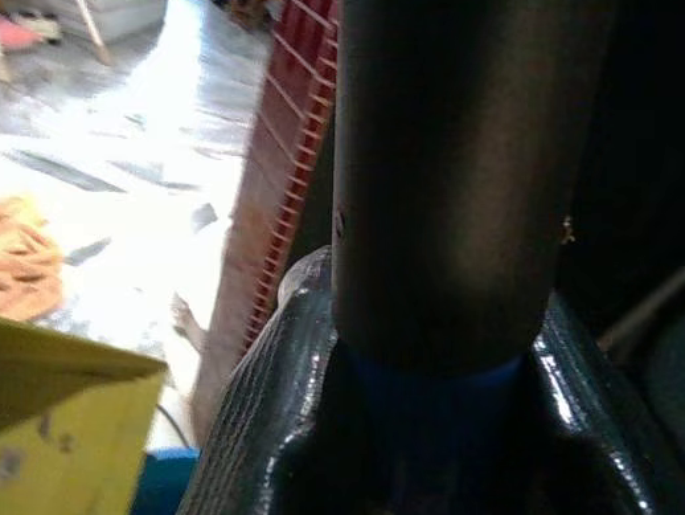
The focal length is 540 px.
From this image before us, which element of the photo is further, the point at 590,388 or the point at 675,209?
the point at 675,209

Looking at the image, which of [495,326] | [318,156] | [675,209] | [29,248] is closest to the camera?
[495,326]

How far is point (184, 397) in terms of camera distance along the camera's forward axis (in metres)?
1.052

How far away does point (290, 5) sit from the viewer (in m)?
0.600

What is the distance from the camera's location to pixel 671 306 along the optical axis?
2.795 ft

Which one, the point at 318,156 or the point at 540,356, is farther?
the point at 318,156

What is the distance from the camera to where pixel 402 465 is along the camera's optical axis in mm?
65

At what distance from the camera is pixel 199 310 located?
116.3 cm

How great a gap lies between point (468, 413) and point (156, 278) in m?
1.322

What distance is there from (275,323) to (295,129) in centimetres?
54.1

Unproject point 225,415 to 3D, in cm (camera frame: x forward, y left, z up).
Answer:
(6.2, 1.3, -1.8)

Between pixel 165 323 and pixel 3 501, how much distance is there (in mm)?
654

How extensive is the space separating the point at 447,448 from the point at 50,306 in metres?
1.235

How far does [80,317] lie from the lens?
1.138 m

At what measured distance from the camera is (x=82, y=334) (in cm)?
110.6

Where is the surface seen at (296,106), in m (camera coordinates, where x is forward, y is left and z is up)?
(0.585, 0.050, 0.166)

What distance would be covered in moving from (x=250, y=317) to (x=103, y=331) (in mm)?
545

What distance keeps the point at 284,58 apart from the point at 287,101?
0.052 metres

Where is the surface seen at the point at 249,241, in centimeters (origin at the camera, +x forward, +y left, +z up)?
(73.9, 12.8, 2.3)

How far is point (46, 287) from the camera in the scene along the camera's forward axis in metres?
1.161

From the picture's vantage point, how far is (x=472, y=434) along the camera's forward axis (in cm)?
6.3

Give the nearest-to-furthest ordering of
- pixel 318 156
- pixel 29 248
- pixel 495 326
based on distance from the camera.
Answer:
pixel 495 326 < pixel 318 156 < pixel 29 248
